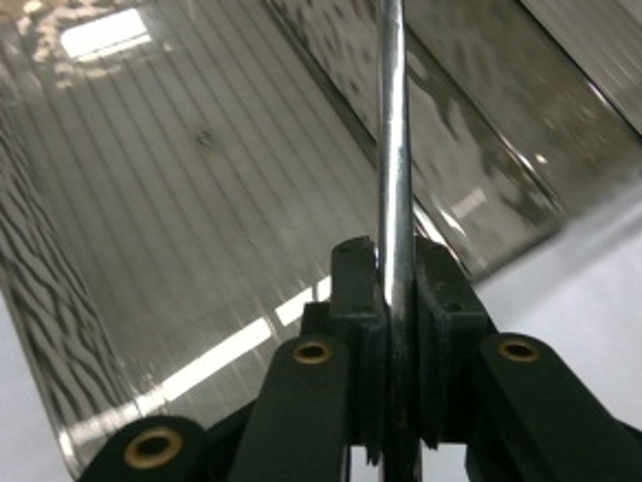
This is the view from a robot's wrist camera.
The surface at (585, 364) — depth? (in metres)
0.207 m
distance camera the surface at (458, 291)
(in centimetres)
8.0 cm
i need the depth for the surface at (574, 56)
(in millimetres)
273 mm
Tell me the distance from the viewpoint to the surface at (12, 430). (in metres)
0.185 m
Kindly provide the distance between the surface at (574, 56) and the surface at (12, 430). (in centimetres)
33.4 cm
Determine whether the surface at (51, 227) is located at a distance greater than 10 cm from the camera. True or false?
True
